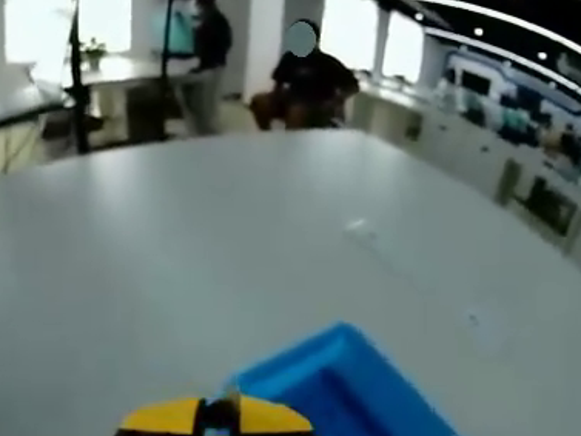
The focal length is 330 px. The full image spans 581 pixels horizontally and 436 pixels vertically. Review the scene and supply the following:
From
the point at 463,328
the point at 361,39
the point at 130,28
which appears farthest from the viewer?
the point at 361,39

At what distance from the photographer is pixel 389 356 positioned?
1.025 feet

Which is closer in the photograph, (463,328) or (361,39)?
(463,328)

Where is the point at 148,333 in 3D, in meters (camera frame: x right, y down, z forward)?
(-0.130, 0.110, 0.273)

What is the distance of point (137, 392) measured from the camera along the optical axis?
0.218 metres

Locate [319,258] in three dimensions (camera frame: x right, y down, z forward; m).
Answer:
(0.040, 0.053, 0.436)

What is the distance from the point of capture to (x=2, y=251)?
0.993ft

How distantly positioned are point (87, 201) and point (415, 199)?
64.8cm

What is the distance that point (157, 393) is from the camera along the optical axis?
22.3cm

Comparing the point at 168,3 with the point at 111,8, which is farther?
the point at 111,8

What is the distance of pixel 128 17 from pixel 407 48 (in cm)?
472.5

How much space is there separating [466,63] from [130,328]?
259.20 inches

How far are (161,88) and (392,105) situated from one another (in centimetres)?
245.2

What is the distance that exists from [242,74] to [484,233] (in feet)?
13.520

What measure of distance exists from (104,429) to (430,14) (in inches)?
239.22

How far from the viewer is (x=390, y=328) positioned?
0.348m

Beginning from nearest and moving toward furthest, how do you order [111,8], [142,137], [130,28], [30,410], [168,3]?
[30,410] → [168,3] → [142,137] → [111,8] → [130,28]

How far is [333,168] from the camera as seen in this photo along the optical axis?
0.742 meters

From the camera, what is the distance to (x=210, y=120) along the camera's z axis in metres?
2.319

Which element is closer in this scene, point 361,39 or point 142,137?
point 142,137

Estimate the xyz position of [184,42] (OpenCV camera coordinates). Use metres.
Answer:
(-0.512, -0.947, 1.495)

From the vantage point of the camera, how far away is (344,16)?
438.0cm

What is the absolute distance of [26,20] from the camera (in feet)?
7.624
